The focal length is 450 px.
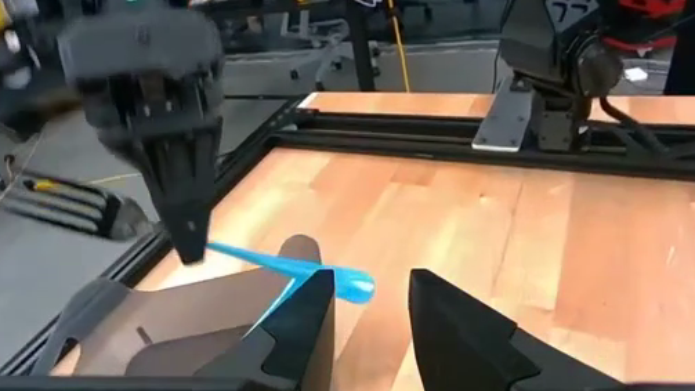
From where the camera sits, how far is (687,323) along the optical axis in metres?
0.315

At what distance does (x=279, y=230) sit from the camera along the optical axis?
0.483 metres

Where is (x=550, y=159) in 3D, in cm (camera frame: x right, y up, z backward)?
(21.3, 3.7, -47.9)

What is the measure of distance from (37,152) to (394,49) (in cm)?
257.1

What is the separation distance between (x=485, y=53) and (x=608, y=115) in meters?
2.633

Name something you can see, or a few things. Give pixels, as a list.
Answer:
- slim blue-handled utensil (299, 272)

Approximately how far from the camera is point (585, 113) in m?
0.447

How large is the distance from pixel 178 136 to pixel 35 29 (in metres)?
0.079

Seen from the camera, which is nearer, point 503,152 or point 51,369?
point 51,369

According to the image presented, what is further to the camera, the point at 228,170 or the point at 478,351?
the point at 228,170

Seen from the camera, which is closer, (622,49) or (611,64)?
(611,64)

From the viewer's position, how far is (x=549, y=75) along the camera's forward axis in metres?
0.413

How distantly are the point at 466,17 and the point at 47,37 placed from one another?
373.6 cm

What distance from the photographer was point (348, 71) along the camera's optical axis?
117.14 inches

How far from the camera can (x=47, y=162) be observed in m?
2.794

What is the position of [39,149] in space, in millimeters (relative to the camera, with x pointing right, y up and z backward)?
(-2118, 313, -2970)

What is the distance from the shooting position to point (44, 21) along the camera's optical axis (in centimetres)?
20.2

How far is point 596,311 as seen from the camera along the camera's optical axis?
33.5 cm
